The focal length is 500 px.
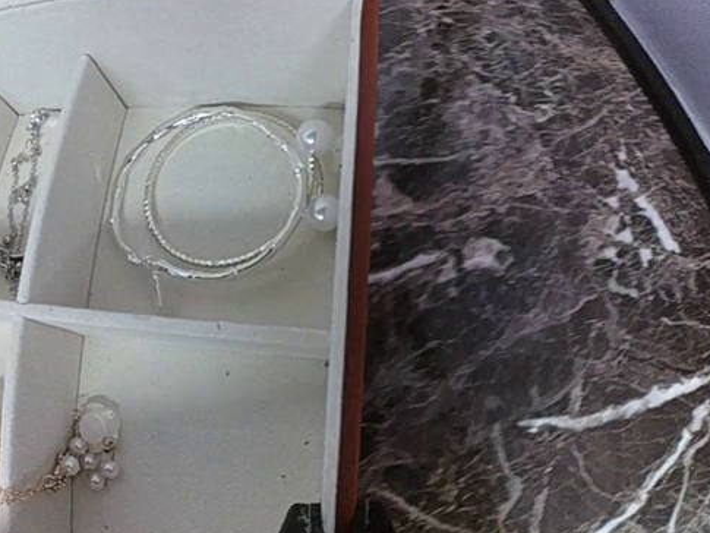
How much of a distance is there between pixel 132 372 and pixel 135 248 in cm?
3.9

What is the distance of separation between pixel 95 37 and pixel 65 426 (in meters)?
0.12

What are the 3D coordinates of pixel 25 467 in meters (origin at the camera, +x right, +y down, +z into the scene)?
(-0.087, 0.054, 0.106)

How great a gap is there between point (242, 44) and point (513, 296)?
11.4 centimetres

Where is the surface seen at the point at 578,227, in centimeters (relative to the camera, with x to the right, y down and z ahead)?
(7.9, -1.4, 16.5)

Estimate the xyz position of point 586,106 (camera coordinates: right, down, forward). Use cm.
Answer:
(9.2, -6.3, 17.9)

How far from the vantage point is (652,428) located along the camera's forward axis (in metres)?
0.15

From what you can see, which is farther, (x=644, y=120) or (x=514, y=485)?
(x=644, y=120)

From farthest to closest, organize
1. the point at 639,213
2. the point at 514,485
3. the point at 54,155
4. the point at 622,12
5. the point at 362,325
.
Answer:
the point at 622,12
the point at 639,213
the point at 514,485
the point at 54,155
the point at 362,325

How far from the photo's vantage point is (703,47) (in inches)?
8.23

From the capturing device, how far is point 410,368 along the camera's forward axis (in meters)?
0.15

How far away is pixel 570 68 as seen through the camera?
183 mm

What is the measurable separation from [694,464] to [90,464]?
0.20 meters

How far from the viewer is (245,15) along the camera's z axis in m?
0.12

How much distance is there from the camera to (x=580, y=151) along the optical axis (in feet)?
0.57

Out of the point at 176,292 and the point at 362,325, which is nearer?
the point at 362,325

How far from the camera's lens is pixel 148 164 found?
15.4cm

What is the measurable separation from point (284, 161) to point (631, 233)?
0.13 metres

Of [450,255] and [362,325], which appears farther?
[450,255]

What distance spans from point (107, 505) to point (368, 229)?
115mm

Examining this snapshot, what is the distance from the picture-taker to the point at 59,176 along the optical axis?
12.3 cm

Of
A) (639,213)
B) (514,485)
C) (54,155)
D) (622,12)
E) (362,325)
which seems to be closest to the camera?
(362,325)

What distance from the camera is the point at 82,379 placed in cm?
13.6
